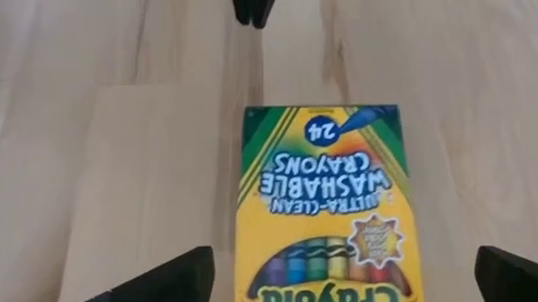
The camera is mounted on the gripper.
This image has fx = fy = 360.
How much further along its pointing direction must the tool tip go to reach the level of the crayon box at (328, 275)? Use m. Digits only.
0.020
